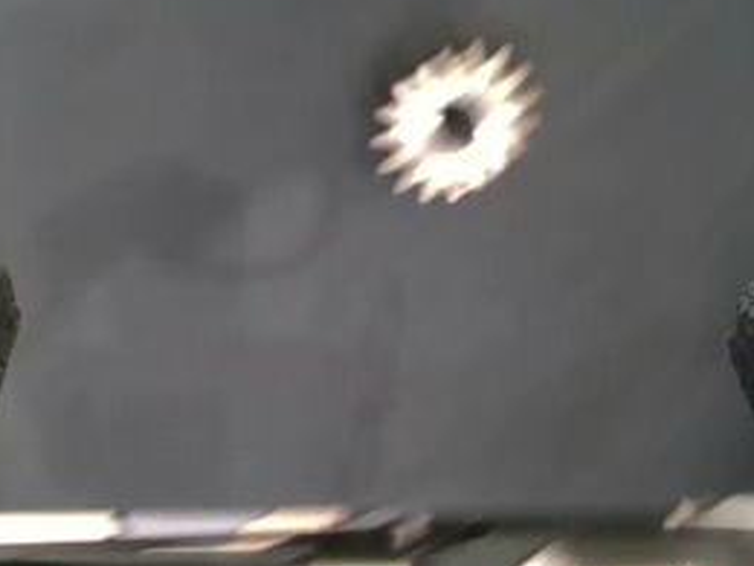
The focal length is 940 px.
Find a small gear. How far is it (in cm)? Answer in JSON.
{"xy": [459, 120], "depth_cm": 26.4}
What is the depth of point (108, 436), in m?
0.337
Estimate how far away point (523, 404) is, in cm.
34.7
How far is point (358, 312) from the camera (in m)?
0.318
